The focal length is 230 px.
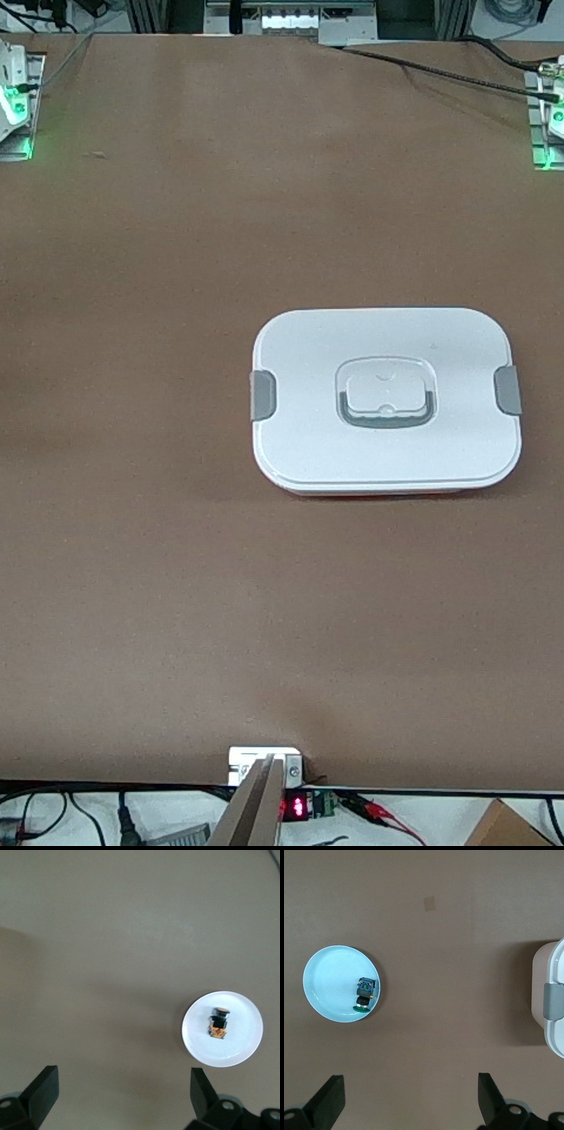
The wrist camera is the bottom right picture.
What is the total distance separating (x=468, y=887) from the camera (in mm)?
494

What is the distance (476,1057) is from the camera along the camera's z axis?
0.570m

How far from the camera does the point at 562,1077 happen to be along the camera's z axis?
569mm

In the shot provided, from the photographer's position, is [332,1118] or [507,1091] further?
[507,1091]

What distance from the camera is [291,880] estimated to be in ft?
1.673

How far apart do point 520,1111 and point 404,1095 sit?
0.559m

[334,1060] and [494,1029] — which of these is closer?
[494,1029]

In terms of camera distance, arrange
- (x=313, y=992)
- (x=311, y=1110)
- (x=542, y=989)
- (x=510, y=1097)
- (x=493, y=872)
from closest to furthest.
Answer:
1. (x=311, y=1110)
2. (x=542, y=989)
3. (x=493, y=872)
4. (x=313, y=992)
5. (x=510, y=1097)

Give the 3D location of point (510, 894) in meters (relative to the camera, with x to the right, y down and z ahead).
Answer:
(0.190, -0.209, 0.493)

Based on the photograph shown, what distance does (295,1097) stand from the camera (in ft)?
2.027

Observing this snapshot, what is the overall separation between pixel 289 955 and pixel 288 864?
20.0 cm

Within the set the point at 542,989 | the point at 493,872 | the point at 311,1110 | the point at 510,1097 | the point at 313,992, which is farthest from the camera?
the point at 510,1097

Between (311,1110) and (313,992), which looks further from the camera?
(313,992)

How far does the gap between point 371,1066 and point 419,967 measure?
0.937 feet

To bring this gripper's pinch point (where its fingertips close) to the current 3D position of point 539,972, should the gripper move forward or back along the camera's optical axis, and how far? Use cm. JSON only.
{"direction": "forward", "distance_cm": 28.0}

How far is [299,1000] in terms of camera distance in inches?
22.21

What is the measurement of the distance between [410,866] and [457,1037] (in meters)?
0.411

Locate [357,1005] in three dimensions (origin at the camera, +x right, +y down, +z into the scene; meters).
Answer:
(-0.156, 0.038, 0.531)

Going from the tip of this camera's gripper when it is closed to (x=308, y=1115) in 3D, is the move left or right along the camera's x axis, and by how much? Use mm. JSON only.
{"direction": "left", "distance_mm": 49}

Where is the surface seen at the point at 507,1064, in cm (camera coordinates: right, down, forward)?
(21.2, 19.2, 57.0)

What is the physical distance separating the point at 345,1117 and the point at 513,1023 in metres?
0.523

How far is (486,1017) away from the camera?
54.9 centimetres

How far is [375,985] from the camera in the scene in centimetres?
53.6

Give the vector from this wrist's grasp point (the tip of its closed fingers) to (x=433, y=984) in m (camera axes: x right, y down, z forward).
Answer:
(0.030, -0.077, 0.376)

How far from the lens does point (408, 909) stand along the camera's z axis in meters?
0.510

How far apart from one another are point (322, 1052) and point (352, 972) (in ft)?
0.758

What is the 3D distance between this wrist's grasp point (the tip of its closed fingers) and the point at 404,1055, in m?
0.429
